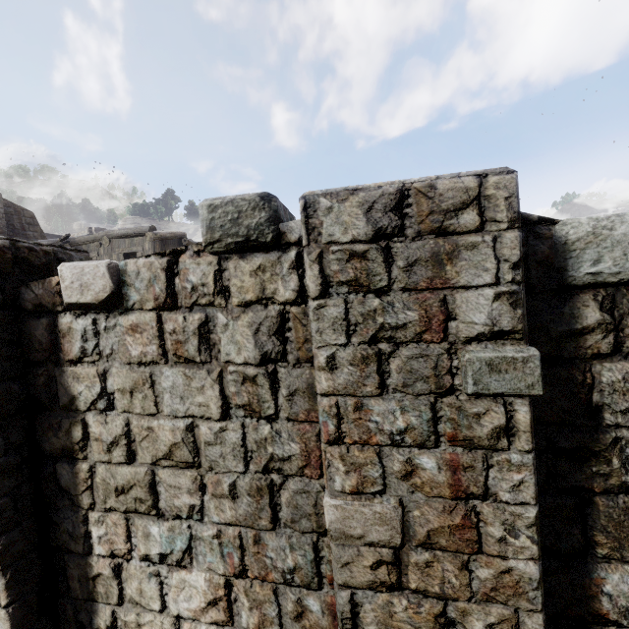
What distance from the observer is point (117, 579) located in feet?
9.89

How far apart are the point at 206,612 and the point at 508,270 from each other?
376cm

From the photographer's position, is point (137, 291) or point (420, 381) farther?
point (137, 291)

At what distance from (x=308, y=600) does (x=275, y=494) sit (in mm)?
923

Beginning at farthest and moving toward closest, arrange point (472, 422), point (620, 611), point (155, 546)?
point (155, 546) > point (620, 611) > point (472, 422)

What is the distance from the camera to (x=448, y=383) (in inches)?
76.4

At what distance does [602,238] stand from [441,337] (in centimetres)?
127

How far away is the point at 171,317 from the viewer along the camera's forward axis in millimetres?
2729

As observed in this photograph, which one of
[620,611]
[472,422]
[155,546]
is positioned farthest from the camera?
[155,546]

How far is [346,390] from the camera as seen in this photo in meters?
2.06

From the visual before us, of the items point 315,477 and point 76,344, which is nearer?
point 315,477

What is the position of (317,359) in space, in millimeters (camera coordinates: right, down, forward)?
(23, 297, 2088)

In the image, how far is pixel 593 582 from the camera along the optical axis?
2.22 meters

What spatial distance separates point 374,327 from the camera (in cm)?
200

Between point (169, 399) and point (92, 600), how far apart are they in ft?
7.41

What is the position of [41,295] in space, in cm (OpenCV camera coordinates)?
(-259, -18, 299)

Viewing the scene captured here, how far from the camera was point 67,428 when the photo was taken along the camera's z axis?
3.02 meters

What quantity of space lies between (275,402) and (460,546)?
1.57m

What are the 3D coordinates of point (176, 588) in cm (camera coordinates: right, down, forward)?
(-127, 252, 289)

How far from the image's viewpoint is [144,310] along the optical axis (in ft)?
9.11

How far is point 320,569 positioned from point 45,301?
345 cm

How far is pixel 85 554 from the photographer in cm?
307

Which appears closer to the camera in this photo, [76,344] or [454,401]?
[454,401]
